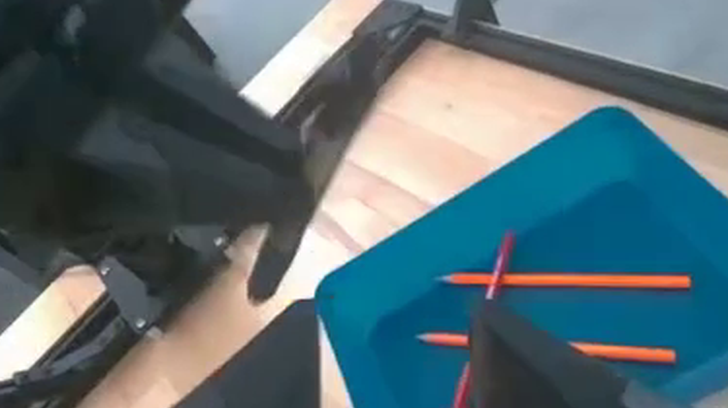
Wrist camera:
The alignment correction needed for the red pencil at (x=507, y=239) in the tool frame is 11.3 cm to the right and 12.2 cm down.
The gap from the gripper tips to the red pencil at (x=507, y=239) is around 39.0 cm.
